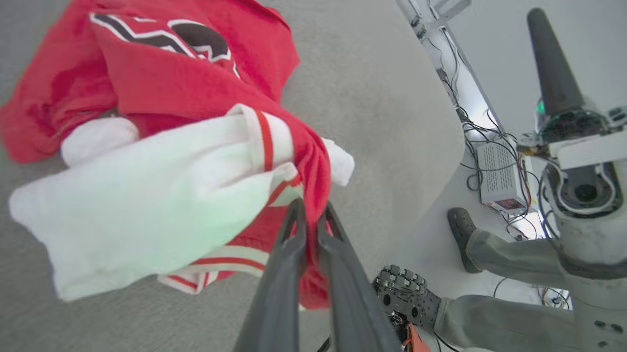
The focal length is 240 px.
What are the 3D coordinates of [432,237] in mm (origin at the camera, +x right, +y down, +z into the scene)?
(439, 250, 876)

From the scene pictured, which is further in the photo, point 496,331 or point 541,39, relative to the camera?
point 496,331

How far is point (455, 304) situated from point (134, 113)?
887mm

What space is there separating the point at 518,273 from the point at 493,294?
306 mm

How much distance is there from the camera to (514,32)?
1.043 m

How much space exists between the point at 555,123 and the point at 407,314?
1.703ft

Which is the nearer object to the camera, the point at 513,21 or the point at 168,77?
the point at 168,77

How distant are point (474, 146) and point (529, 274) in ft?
2.211

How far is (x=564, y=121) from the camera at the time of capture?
0.185 meters

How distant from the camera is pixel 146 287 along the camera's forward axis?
167 mm

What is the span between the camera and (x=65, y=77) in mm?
150

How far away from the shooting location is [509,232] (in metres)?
1.166

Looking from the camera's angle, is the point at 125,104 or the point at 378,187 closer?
the point at 125,104

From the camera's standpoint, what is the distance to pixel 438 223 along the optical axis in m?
0.915

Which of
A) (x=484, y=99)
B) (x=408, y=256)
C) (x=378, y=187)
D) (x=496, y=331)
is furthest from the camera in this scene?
(x=484, y=99)

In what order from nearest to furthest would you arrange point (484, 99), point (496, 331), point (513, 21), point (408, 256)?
point (496, 331) < point (408, 256) < point (513, 21) < point (484, 99)

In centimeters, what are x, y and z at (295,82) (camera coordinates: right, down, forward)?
(-1.9, -9.8, 27.2)

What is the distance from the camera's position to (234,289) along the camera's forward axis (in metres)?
0.201

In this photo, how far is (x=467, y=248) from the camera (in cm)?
90.7

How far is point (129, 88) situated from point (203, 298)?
0.520ft

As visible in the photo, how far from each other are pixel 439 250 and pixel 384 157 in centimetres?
73.0

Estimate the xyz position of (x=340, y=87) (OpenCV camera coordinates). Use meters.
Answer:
(0.036, -0.105, 0.309)

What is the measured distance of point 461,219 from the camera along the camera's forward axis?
0.947 m
